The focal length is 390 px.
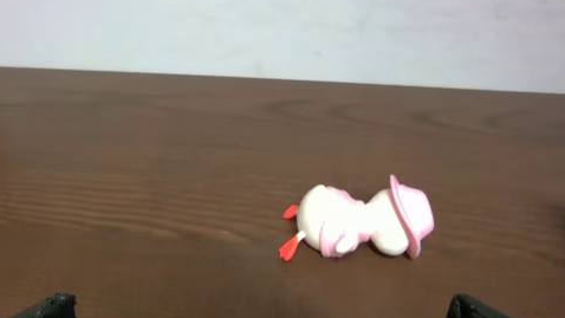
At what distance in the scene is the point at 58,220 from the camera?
0.33 meters

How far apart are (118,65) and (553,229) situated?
60.1 centimetres

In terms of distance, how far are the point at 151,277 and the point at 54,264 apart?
81mm

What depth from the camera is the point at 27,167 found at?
391 millimetres

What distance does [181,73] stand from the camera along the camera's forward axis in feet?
1.99

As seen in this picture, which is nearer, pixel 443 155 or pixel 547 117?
pixel 443 155

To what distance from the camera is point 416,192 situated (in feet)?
1.03

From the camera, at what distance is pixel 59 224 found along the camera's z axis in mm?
326

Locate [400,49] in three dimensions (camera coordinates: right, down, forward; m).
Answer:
(0.166, -0.155, 0.566)

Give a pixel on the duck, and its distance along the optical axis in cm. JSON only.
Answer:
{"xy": [355, 222], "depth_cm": 30.2}

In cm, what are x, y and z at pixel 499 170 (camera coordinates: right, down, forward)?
(23.5, 1.4, 43.3)

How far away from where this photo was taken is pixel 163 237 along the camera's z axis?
321 millimetres

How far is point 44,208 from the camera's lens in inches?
13.42

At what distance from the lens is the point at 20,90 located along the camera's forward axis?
1.783 ft

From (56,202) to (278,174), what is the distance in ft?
0.72

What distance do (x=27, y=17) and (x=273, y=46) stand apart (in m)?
0.38

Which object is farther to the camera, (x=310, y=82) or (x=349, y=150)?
(x=310, y=82)

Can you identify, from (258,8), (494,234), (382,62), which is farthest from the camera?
(382,62)
